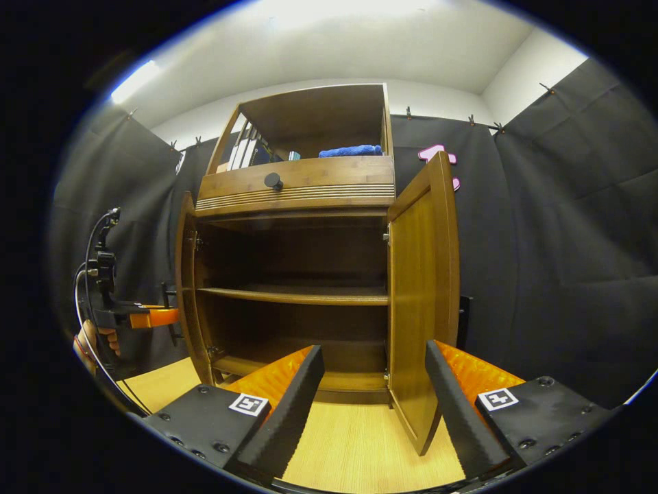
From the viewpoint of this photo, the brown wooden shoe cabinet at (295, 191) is 533 mm away.
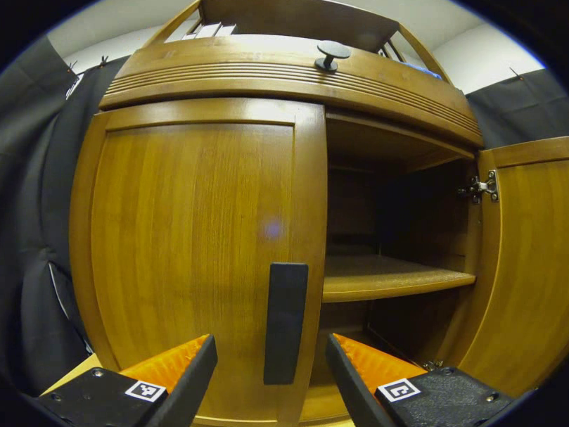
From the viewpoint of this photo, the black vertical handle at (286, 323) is 163 mm away.
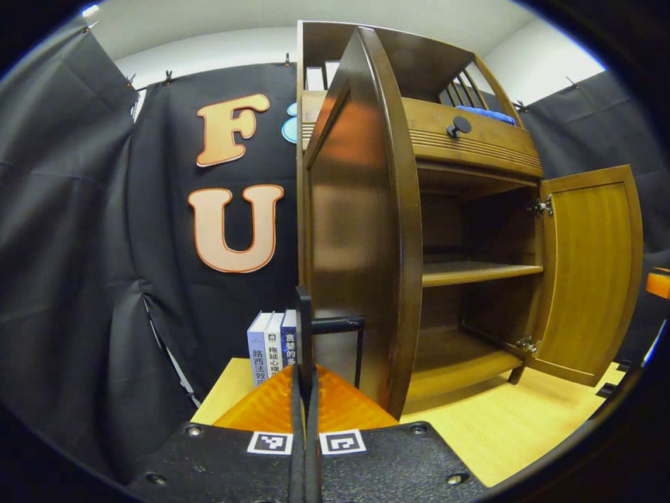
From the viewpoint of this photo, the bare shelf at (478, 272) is 432 mm away.
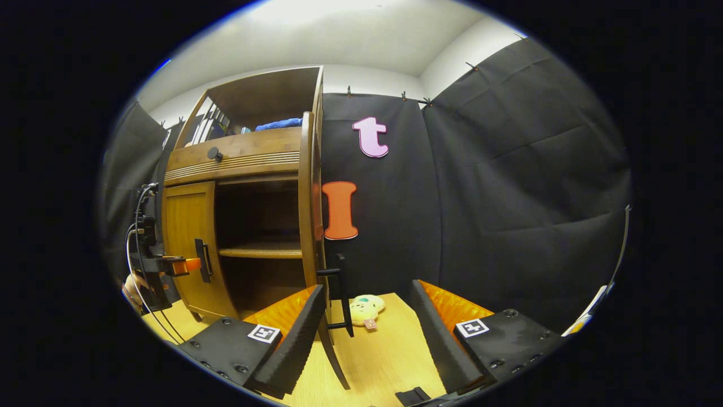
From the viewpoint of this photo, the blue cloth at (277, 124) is 476 mm away.
